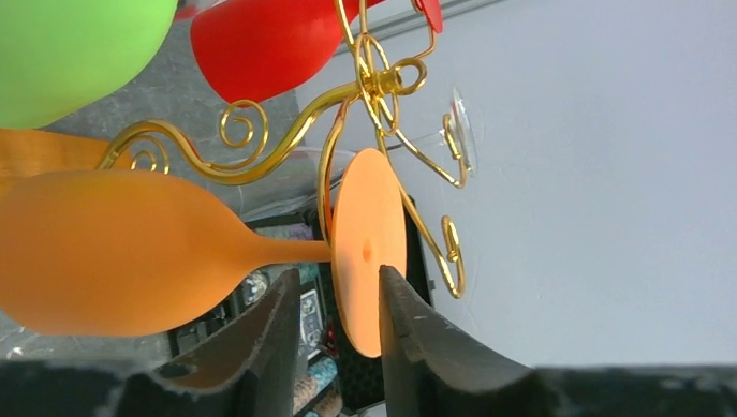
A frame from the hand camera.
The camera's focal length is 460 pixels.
(1) distance camera point (428, 103)
Use m.
Solution: Somewhere near 0.862 meters.
(2) Say the depth of point (631, 116). Use m.
Solution: Its depth is about 0.758 meters.
(3) Please determine whether point (728, 198) is closer to the camera than point (107, 351).
Solution: no
(4) Which one is deeper in the image, point (251, 341) or point (249, 294)?
Solution: Point (249, 294) is the farther one.
(5) Say how far point (251, 341) is from point (631, 116). Use m.
Solution: Around 0.823 meters.
